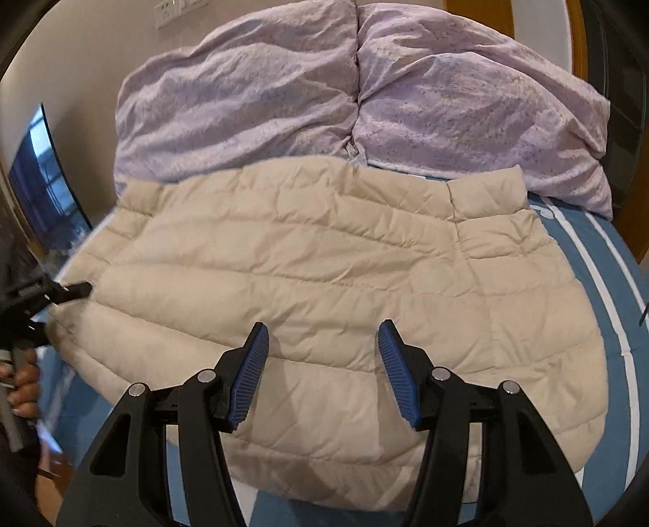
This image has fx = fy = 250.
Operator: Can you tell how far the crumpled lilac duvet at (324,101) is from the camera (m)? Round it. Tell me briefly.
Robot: 0.37 m, roughly.
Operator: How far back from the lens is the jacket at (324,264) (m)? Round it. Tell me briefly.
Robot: 0.16 m, roughly.
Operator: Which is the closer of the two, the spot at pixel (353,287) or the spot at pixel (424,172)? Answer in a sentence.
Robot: The nearer one is the spot at pixel (353,287).
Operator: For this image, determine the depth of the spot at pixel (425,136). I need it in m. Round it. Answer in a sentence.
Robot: I'd estimate 0.34 m.
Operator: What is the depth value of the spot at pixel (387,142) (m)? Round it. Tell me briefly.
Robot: Close to 0.36 m.
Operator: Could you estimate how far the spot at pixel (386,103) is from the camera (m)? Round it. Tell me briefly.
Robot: Roughly 0.34 m.
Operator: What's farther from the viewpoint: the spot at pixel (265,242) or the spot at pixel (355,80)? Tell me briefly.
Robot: The spot at pixel (355,80).
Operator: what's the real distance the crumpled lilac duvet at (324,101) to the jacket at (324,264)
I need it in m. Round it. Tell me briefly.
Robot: Close to 0.35 m.
